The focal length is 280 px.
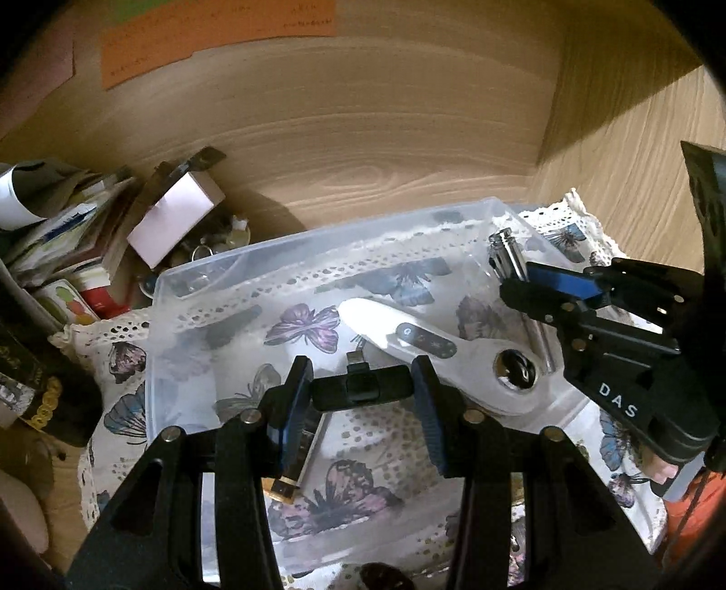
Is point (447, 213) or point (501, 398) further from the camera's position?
point (447, 213)

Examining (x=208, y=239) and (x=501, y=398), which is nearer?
(x=501, y=398)

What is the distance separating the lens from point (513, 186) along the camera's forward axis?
35.9cm

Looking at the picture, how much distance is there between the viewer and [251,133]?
20.3cm

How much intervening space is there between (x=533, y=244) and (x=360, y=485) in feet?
0.66

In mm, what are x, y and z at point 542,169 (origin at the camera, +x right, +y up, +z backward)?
(275, 190, -332)

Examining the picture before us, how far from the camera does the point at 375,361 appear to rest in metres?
0.19

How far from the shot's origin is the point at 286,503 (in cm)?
11.8

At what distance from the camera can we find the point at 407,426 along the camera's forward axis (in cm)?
15.5

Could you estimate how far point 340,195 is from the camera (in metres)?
0.28

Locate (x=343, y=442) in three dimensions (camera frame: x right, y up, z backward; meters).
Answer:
(-0.011, -0.088, -0.147)

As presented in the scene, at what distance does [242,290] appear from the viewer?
198 mm

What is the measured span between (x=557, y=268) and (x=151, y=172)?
1.067 ft

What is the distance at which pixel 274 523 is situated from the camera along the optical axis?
109 millimetres

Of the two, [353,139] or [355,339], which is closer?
[355,339]

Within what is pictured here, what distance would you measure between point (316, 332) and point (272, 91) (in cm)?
20.5

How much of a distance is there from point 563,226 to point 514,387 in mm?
288

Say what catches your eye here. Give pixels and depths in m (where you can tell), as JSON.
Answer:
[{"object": "clear plastic bin", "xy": [182, 291]}, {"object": "white box", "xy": [177, 218], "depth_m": 0.161}, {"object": "gold-ended bar", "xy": [291, 481], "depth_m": 0.121}]
